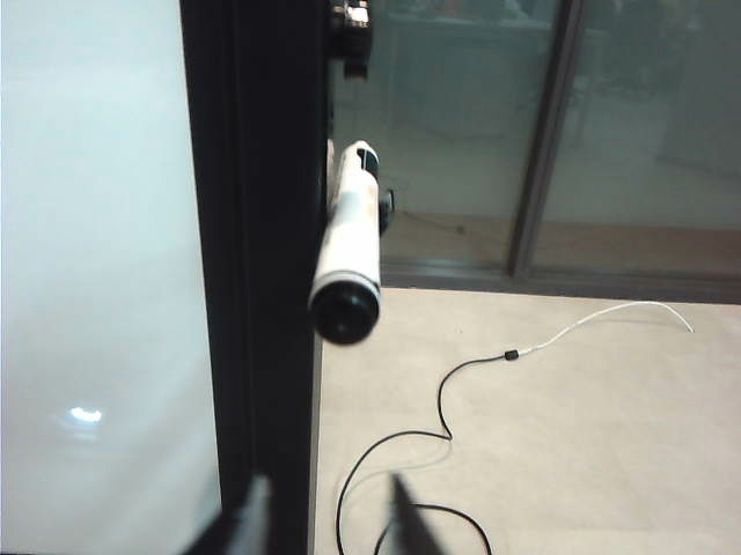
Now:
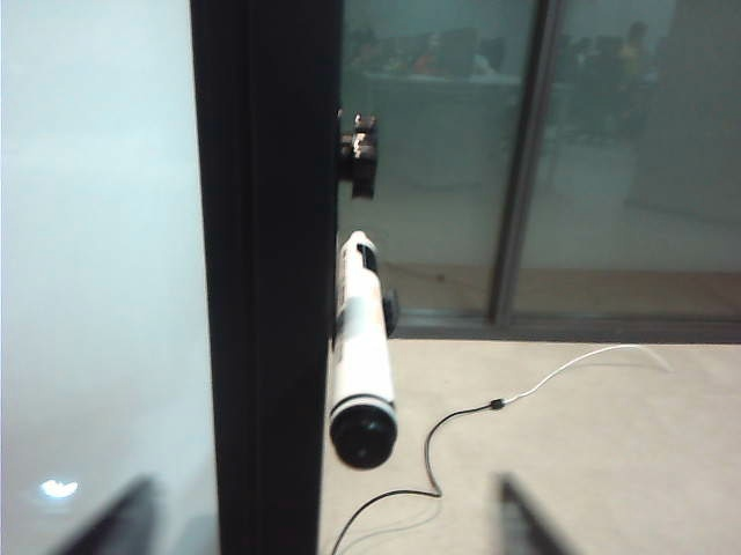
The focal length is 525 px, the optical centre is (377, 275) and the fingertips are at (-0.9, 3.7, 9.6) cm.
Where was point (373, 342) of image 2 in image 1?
[363, 230]
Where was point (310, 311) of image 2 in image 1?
[300, 200]
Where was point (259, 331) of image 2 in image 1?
[248, 222]
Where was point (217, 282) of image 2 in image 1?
[206, 181]
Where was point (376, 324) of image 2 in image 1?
[369, 216]
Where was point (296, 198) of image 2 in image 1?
[283, 73]
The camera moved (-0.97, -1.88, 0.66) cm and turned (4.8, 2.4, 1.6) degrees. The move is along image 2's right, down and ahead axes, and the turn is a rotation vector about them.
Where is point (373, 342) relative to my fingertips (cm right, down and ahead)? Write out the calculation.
In image 1: (363, 230)
Lens distortion: small
Without the rotation = (363, 230) rotated by (-4.8, -2.4, -1.6) degrees = (340, 275)
Shift in y = 275 - 342 = -67 px
Pixels from centre = 275 - 275 = 0 px
Depth = (focal length · move down - pixels from centre · move ahead) / shift = (525 · (-1.88) - 0 · 0.66) / (-67) = (-987 - 0) / (-67) = -987 / (-67) = 14.7 cm
Right of the camera = (x - centre x) · depth / focal length = (373 - 377) · 14.7 / 525 = -0.1 cm
Down from the camera = (y - centre y) · depth / focal length = (342 - 275) · 14.7 / 525 = 1.9 cm
Offset = (right, down, depth) - fingertips = (-0.1, 1.9, 14.7) - (-0.9, 3.7, 9.6) = (0.8, -1.8, 5.1) cm
Between the fingers? no
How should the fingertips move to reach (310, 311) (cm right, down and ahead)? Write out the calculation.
In image 1: (300, 200)
Lens distortion: small
Without the rotation = (300, 200) rotated by (-4.8, -2.4, -1.6) degrees = (277, 247)
Shift in y = 247 - 311 = -64 px
Pixels from centre = 247 - 275 = -28 px
Depth = (focal length · move down - pixels from centre · move ahead) / shift = (525 · (-1.88) - (-28) · 0.66) / (-64) = (-987 - (-18.48)) / (-64) = -968.52 / (-64) = 15.1 cm
Right of the camera = (x - centre x) · depth / focal length = (310 - 377) · 15.1 / 525 = -1.9 cm
Down from the camera = (y - centre y) · depth / focal length = (311 - 275) · 15.1 / 525 = 1.0 cm
Offset = (right, down, depth) - fingertips = (-1.9, 1.0, 15.1) - (-0.9, 3.7, 9.6) = (-1.0, -2.7, 5.5) cm
Between the fingers? no
